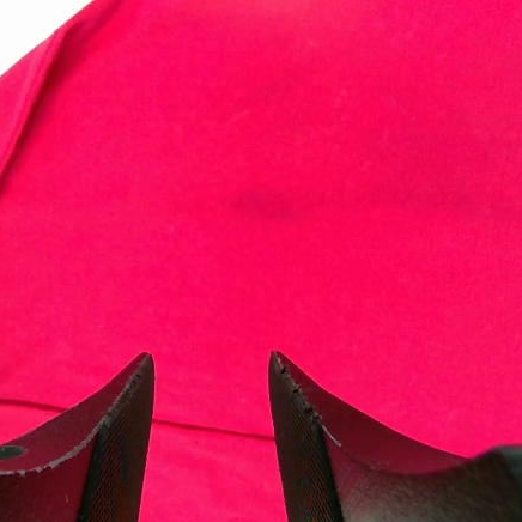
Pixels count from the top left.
Q: Is the fingertip distance to the red cloth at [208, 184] shorter than 20 cm? (yes/no)
A: yes
